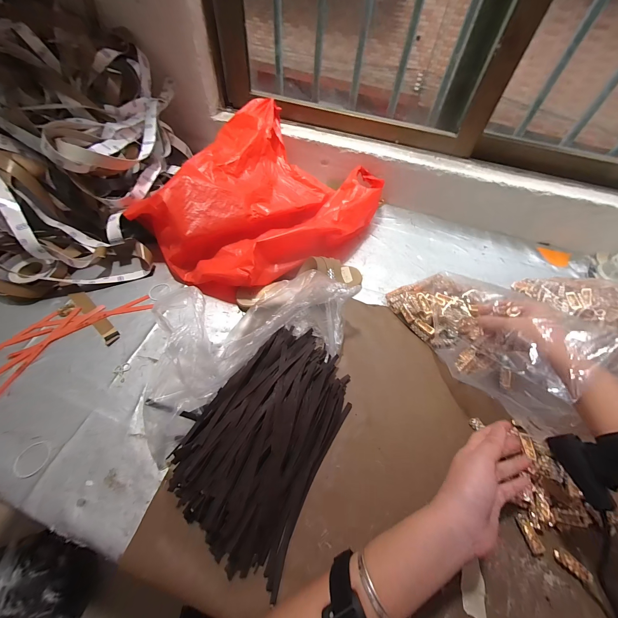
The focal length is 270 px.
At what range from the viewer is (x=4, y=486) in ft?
1.07

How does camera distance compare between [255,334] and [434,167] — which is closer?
[255,334]

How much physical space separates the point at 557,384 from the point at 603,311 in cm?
25.8

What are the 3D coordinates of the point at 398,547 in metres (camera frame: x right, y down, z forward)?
(0.082, 0.219, 0.248)

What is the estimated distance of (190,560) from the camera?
11.83 inches

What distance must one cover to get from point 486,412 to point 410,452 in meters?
0.14

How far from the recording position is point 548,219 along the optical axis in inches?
24.88

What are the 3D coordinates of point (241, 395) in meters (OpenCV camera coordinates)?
(-0.092, 0.116, 0.366)

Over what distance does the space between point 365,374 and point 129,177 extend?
0.59 metres

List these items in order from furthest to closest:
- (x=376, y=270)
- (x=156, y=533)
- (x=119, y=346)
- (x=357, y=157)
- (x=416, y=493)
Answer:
(x=357, y=157)
(x=376, y=270)
(x=119, y=346)
(x=416, y=493)
(x=156, y=533)

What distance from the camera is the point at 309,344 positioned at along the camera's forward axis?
424mm

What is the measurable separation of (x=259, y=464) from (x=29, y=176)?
61.8 cm

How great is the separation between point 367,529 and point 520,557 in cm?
18.2

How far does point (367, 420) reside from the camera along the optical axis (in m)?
0.40

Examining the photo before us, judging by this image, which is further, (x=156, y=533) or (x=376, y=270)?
(x=376, y=270)

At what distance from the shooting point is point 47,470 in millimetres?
345

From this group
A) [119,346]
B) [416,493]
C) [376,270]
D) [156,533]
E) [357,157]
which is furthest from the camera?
[357,157]

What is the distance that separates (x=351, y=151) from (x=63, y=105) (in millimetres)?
592

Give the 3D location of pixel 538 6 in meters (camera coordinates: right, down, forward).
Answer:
(0.370, -0.487, 0.436)

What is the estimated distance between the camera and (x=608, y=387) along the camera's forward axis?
0.28m

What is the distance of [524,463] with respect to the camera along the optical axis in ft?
1.11

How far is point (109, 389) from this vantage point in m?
0.41
